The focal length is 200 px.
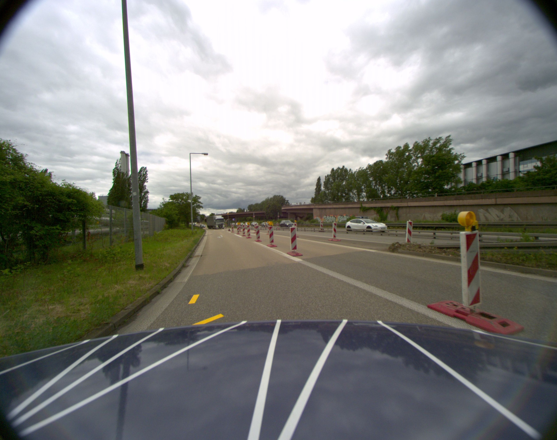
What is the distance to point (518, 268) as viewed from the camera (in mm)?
5011

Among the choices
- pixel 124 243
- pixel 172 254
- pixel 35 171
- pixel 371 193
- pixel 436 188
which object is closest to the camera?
pixel 35 171

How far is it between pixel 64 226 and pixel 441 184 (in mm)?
46969

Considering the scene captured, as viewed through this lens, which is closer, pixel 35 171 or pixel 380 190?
pixel 35 171

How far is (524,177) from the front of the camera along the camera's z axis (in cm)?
2723

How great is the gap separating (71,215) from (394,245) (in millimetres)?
15958

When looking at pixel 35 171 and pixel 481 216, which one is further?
pixel 481 216

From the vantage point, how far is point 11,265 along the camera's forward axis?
18.6 ft

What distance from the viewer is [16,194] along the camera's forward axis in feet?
18.0

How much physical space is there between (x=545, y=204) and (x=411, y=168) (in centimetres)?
2865

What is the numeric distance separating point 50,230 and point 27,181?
203 cm

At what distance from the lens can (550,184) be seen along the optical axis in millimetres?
24578

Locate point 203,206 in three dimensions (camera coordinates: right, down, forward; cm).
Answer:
(-2273, -462, 5835)

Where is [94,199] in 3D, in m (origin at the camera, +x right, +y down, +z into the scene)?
(-8.38, -1.04, 8.86)

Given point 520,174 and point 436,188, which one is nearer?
point 520,174

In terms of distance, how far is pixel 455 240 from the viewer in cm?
1301

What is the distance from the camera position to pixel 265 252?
417 inches

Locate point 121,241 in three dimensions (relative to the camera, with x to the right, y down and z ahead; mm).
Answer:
(-10143, 1253, 12537)

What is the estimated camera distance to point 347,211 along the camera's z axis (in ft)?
148

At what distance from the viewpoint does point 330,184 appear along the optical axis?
250 ft

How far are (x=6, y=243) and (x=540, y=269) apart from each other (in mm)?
14170

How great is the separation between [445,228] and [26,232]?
76.2ft

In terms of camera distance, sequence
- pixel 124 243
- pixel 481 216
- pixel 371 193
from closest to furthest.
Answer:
1. pixel 124 243
2. pixel 481 216
3. pixel 371 193
